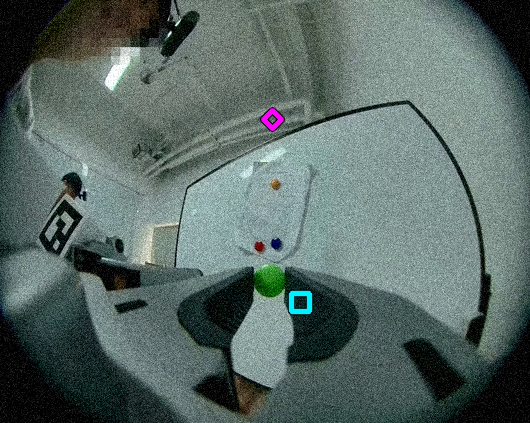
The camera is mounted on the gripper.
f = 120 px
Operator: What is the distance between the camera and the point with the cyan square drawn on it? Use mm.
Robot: 81 mm
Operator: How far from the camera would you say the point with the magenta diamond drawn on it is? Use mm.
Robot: 1573 mm
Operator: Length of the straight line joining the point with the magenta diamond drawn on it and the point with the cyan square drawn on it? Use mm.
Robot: 2027 mm
